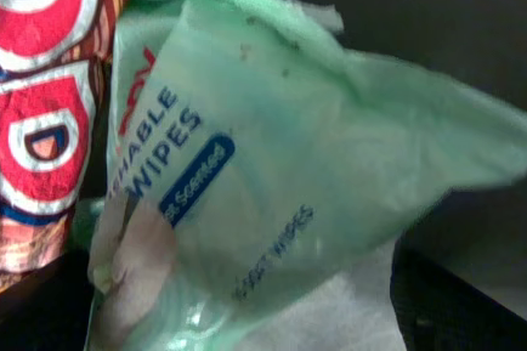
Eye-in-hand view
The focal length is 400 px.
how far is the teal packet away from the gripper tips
4.5 centimeters.
